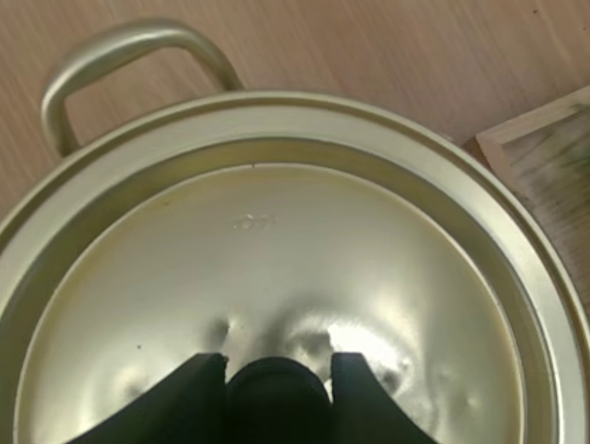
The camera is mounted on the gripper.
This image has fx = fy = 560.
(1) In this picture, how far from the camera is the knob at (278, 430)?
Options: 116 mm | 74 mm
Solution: 116 mm
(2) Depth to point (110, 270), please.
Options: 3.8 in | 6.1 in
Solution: 6.1 in
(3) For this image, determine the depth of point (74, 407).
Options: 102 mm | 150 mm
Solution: 150 mm
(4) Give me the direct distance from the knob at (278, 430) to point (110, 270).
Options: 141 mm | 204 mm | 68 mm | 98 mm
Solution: 68 mm
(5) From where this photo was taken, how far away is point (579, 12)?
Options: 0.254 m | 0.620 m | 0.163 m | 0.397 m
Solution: 0.254 m
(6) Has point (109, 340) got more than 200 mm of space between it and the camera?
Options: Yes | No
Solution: No
